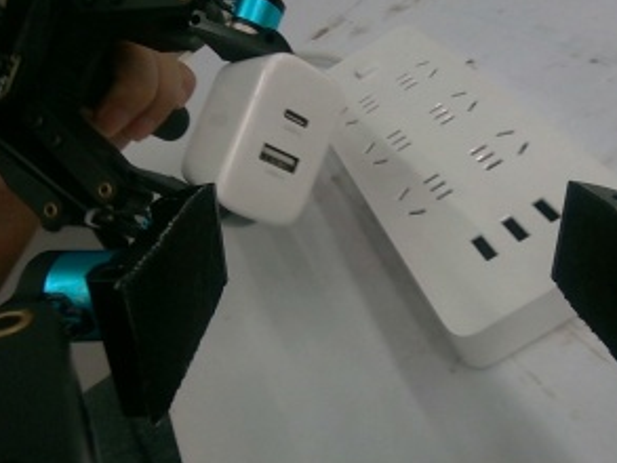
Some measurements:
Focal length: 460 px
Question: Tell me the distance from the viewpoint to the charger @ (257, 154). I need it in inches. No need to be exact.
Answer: 5 inches.

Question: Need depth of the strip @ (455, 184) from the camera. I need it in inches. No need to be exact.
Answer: 8 inches.

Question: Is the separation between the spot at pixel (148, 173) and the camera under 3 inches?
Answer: No.

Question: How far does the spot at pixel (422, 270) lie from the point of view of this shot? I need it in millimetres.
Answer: 177 millimetres.

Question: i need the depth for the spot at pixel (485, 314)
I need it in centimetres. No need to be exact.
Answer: 15 centimetres.

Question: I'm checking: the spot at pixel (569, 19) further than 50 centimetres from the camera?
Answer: No.

